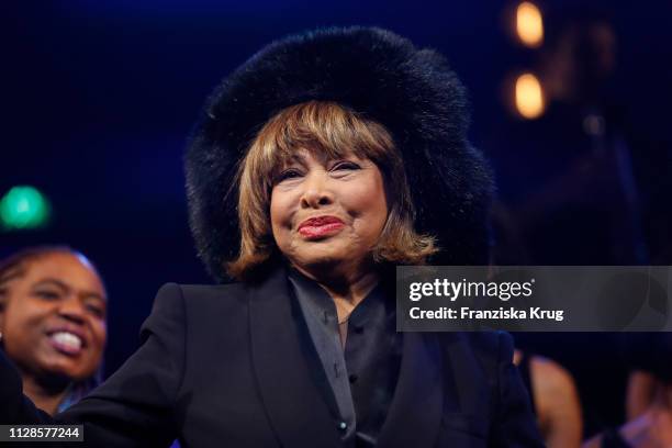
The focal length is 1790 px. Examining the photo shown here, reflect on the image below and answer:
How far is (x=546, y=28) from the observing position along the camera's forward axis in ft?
19.1

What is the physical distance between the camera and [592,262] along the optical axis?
5.09m

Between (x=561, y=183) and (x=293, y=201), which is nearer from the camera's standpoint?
(x=293, y=201)

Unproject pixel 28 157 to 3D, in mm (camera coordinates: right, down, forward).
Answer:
(-937, -202, 5430)

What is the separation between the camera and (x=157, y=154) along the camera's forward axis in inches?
226

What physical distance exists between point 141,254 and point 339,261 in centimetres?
253

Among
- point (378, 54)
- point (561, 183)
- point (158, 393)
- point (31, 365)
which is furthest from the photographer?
point (561, 183)

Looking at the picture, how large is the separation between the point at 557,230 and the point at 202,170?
6.81 feet

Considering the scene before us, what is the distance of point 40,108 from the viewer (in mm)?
5453

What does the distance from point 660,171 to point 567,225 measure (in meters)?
0.31

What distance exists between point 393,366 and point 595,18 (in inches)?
111

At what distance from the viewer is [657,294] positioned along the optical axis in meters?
3.71

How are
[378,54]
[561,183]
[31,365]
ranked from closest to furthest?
[378,54]
[31,365]
[561,183]

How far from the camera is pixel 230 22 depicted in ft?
19.0

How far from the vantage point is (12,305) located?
4.33 m

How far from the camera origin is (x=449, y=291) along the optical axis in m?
3.24

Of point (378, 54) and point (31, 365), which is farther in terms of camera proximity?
point (31, 365)

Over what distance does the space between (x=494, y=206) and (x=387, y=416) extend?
7.20 feet

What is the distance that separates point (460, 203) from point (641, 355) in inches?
55.8

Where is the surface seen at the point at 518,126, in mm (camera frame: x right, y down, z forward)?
(588, -313, 5746)

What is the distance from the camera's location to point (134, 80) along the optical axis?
18.8 feet

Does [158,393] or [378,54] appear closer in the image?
[158,393]

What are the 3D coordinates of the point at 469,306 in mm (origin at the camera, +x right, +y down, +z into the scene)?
(244, 152, 3266)
